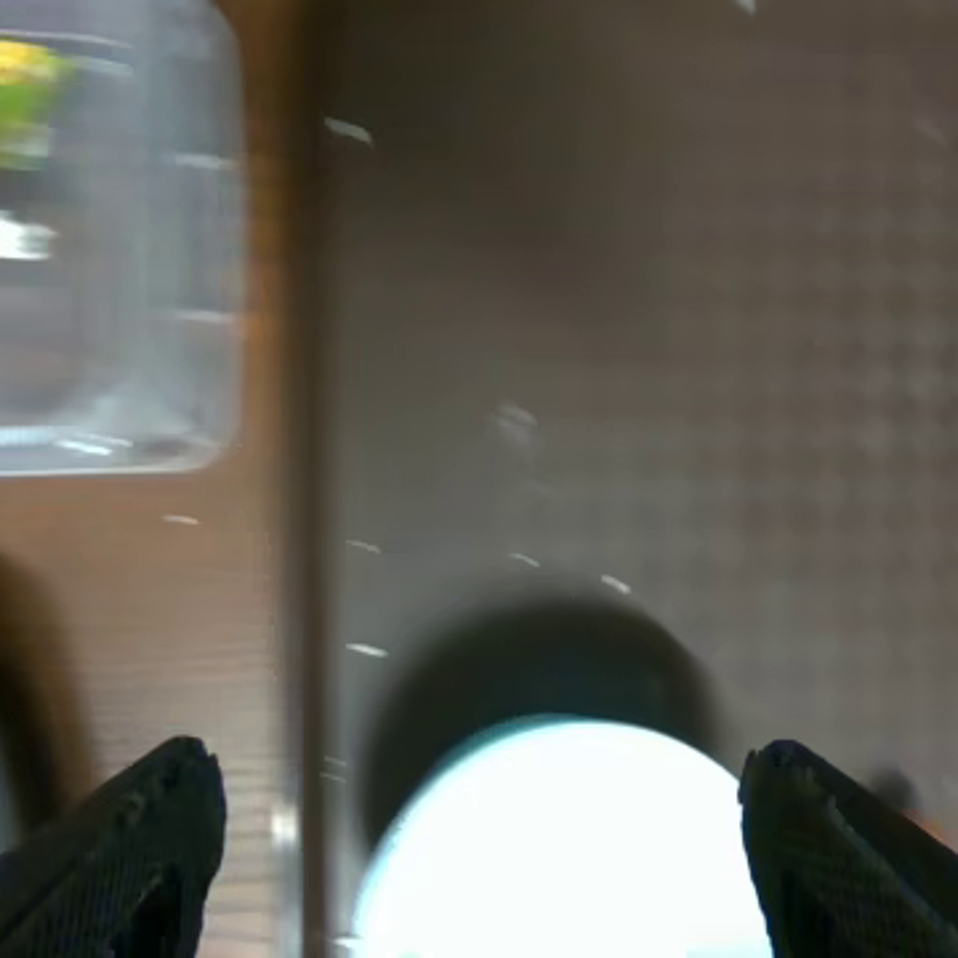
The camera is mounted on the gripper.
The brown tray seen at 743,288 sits 22.8 cm from the gripper's fingertips.
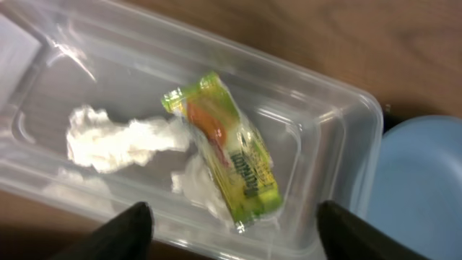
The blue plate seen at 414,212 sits 27.4 cm from the gripper's fingertips.
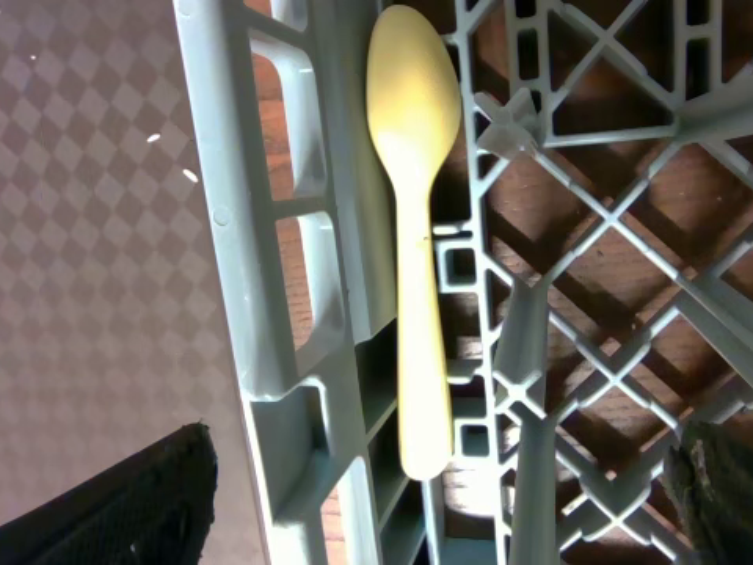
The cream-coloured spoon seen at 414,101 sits 10.4 cm from the gripper's fingertips.
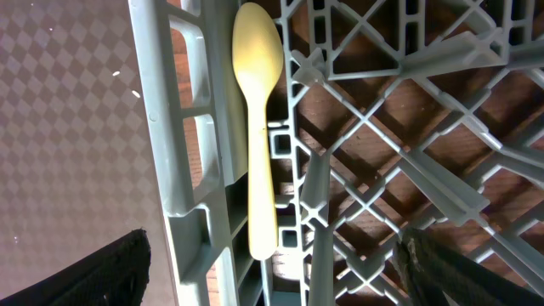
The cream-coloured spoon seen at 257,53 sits 10.4 cm from the gripper's fingertips.
